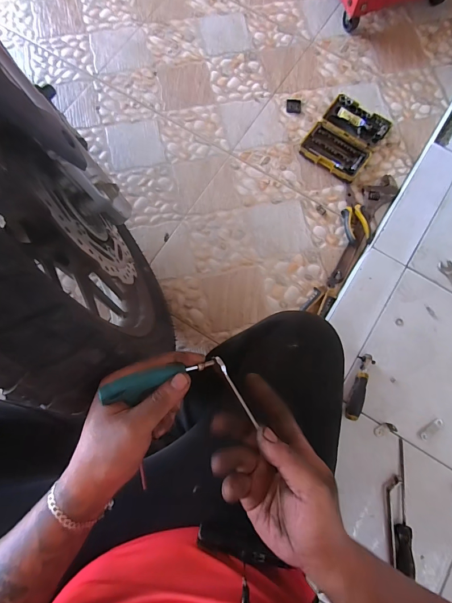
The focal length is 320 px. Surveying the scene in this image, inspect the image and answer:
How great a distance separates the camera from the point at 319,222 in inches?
29.98

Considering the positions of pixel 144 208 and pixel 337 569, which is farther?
pixel 144 208

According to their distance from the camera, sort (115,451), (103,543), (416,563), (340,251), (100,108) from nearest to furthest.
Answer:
(115,451)
(103,543)
(416,563)
(340,251)
(100,108)

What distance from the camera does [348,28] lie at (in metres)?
0.914

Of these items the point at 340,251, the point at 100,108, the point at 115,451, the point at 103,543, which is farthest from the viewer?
the point at 100,108

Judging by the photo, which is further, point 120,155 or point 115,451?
point 120,155

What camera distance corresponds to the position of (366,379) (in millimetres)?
582

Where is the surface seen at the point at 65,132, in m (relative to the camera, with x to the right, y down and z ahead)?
(-0.177, -0.183, 0.370)

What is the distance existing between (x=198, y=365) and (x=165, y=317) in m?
0.305

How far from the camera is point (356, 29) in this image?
0.915 metres

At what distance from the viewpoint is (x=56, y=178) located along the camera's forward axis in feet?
1.346

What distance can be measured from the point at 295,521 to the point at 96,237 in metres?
0.396

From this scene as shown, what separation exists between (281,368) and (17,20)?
3.724ft

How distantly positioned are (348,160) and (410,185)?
0.159m

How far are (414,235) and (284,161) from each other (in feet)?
1.141

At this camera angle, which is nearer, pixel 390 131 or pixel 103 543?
pixel 103 543

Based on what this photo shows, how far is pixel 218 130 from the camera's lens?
828mm

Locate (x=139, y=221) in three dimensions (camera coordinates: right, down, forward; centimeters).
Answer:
(-19.8, -18.2, 75.7)

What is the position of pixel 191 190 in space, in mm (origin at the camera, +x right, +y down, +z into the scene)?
(-83, -261, 790)

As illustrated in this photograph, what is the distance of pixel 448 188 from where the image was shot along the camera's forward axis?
0.719 meters

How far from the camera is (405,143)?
0.829 meters

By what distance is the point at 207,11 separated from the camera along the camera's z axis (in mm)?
927

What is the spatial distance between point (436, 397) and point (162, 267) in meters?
0.610
